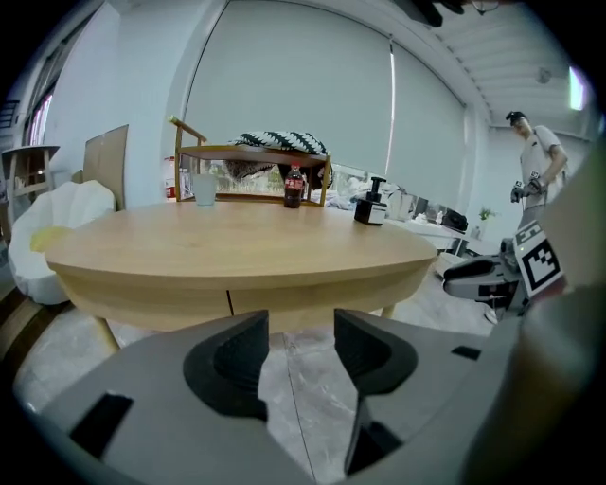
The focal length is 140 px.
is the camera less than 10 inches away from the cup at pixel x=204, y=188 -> No.
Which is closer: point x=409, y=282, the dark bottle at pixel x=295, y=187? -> point x=409, y=282
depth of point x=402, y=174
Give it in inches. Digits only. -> 47.5
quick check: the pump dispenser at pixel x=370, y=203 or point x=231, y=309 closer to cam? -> point x=231, y=309
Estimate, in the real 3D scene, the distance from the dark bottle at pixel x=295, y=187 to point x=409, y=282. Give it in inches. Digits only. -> 16.5
